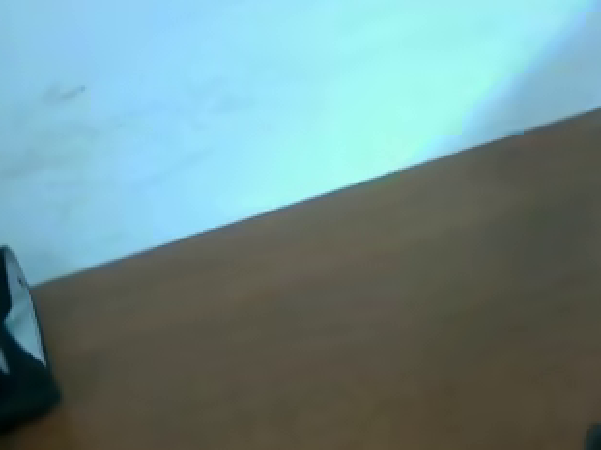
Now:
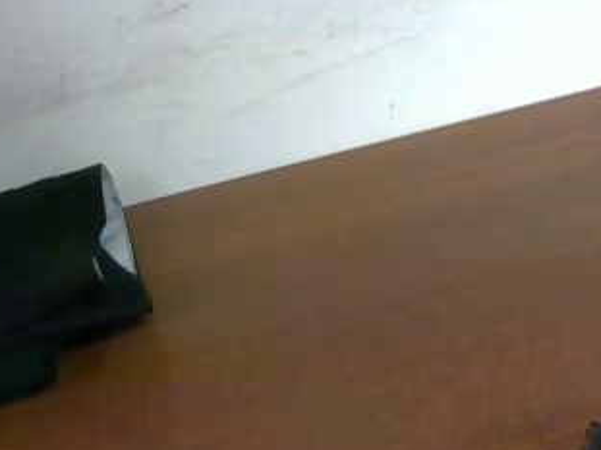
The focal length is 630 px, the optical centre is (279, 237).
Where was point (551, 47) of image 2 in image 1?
[430, 112]
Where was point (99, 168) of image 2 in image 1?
[3, 251]
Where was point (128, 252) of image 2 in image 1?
[36, 336]
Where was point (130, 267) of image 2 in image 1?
[37, 353]
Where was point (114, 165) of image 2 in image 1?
[19, 246]
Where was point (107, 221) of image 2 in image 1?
[12, 304]
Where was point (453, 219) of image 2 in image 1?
[350, 282]
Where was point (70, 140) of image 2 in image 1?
out of view
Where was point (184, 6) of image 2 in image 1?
[80, 90]
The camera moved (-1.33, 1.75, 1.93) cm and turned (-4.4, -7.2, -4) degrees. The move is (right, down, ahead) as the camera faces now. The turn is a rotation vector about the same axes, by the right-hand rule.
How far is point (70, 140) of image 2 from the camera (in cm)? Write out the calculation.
Same point in image 1: out of view, so can't triangulate
Estimated depth: about 61.0 cm
